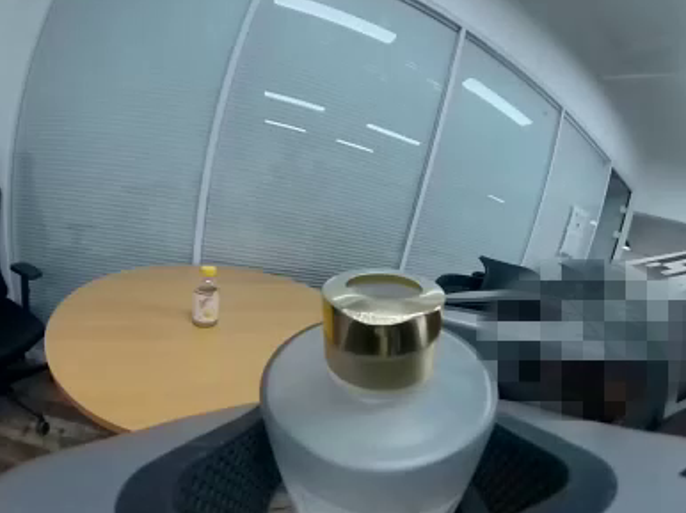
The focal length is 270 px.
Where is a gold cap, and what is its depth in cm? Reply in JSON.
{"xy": [379, 316], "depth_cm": 5.0}
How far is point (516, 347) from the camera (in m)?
0.12
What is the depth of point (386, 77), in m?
1.21
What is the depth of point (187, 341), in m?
0.59
